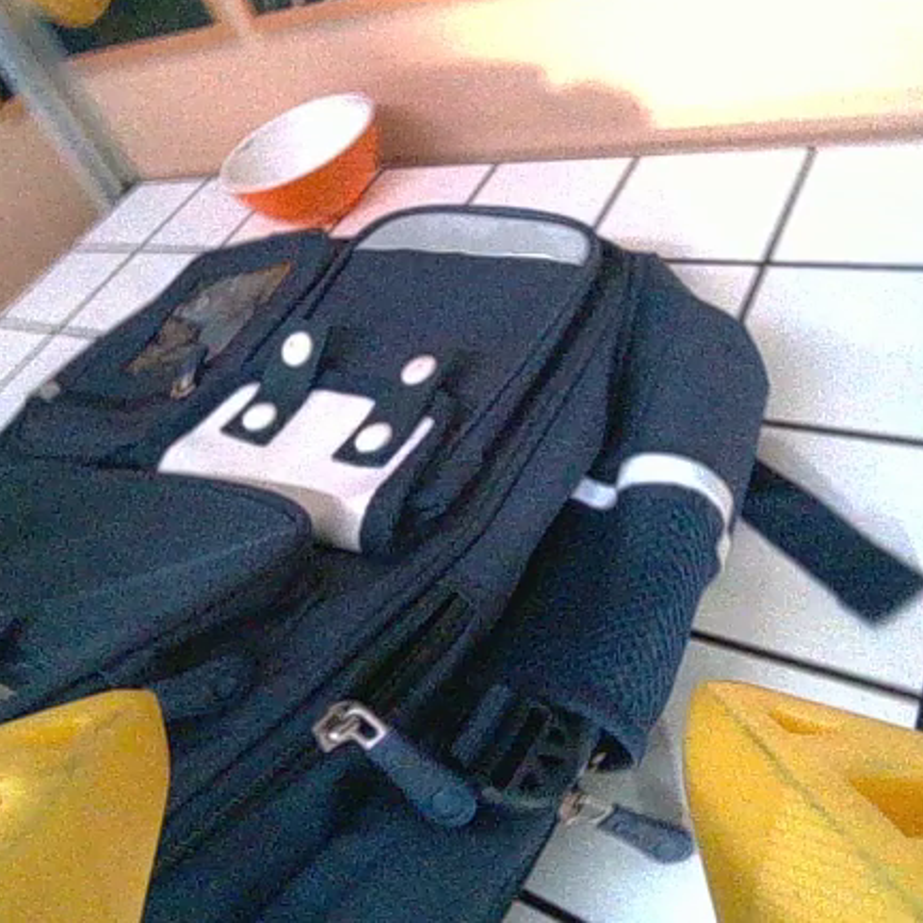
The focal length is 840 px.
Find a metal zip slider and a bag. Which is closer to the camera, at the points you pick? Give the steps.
Metal zip slider: at (427, 783), depth: about 20.3 cm
Bag: at (384, 497), depth: about 26.3 cm
Compare the depths: 20.3 < 26.3
Answer: metal zip slider
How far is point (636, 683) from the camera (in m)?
0.226
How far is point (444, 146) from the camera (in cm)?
62.6
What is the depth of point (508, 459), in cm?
27.8
